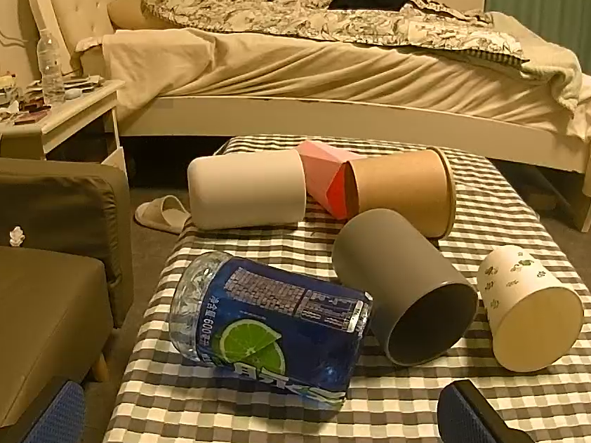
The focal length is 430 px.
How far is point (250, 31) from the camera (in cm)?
131.0
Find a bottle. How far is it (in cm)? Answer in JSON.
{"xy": [258, 322], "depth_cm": 22.7}
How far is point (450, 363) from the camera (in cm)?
27.0
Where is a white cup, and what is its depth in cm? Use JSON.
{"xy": [535, 316], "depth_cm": 23.6}
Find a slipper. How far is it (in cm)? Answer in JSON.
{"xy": [164, 214], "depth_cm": 137.9}
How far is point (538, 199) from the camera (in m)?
1.49
